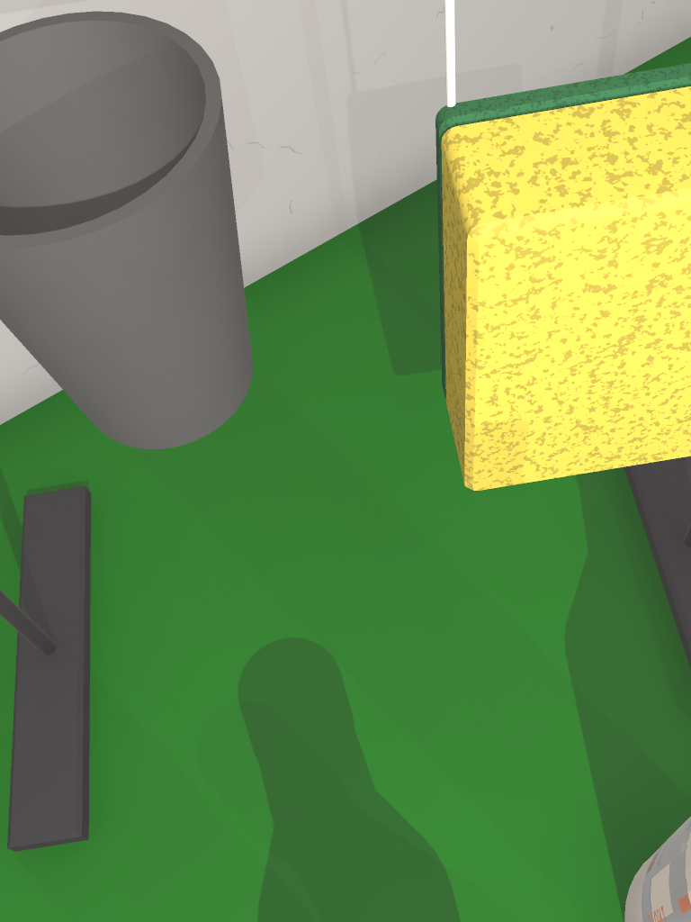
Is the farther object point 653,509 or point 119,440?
point 653,509

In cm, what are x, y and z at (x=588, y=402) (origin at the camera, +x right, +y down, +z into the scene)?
(6.1, -1.4, 24.2)

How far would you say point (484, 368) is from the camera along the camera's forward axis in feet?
0.733

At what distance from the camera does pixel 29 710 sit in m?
0.407

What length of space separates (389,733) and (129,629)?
12.5 cm

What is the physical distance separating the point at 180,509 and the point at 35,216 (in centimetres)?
24.9

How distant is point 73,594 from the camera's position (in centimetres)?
43.2

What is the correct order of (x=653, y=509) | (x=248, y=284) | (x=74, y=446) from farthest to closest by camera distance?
(x=248, y=284) > (x=74, y=446) > (x=653, y=509)

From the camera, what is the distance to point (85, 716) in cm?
40.8

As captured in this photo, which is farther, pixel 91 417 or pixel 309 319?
pixel 309 319

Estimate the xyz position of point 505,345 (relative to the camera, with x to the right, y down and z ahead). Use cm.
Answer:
(3.6, -2.6, 21.7)

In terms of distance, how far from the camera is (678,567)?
40.8 cm

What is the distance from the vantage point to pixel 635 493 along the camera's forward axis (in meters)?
0.434

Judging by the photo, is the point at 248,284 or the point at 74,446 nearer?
the point at 74,446

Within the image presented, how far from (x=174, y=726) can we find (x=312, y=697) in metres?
0.060

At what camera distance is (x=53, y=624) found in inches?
16.76

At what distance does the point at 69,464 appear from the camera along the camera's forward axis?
1.584ft

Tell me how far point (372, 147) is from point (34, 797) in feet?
1.151

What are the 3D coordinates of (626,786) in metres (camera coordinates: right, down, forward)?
(0.109, 0.127, 0.378)

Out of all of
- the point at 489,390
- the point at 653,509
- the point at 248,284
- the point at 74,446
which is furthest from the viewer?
the point at 248,284

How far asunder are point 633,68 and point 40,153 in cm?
47.0

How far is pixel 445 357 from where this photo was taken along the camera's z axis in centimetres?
26.7

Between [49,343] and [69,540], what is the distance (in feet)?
0.860
